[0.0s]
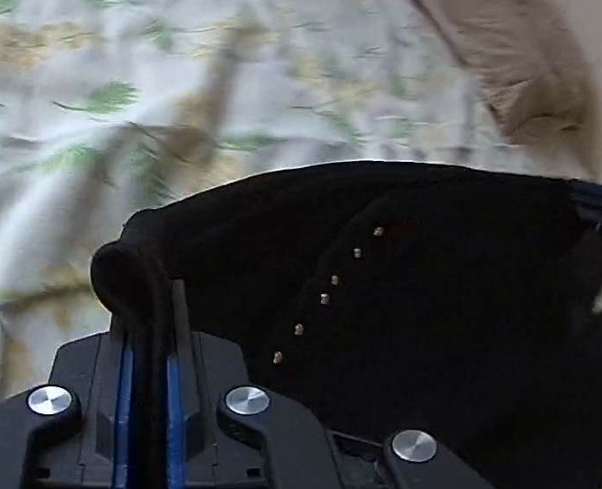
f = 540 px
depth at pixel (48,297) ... 207 millimeters.
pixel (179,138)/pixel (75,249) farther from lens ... Pixel (179,138).
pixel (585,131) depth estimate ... 906 millimeters.
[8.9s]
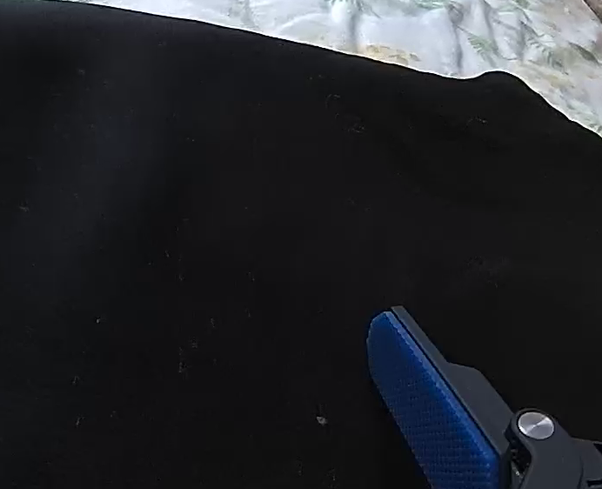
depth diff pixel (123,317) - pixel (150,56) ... -31 millimeters.
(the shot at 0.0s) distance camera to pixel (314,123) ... 411 millimeters.
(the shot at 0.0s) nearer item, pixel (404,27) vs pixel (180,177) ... Pixel (180,177).
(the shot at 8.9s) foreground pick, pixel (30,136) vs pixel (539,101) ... Pixel (30,136).
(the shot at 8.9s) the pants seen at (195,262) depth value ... 124 millimeters.
